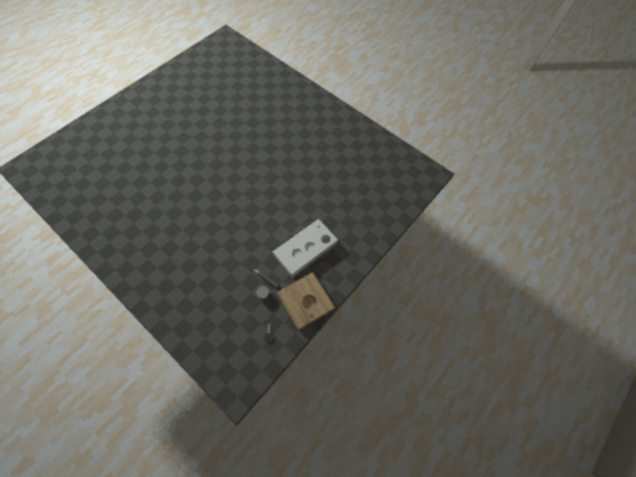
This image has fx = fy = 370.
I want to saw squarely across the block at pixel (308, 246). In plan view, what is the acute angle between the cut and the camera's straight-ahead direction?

around 40°

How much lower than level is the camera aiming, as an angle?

around 64°

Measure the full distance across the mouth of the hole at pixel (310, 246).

around 1.1 inches

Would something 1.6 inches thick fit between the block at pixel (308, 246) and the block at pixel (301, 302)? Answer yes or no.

no

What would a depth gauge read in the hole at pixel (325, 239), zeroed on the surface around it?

around 0.8 inches

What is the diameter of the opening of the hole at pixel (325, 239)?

around 1.0 inches

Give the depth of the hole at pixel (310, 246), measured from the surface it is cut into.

around 0.2 inches

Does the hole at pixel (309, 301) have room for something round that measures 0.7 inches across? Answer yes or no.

yes

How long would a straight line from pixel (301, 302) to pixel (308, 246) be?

around 5.9 inches

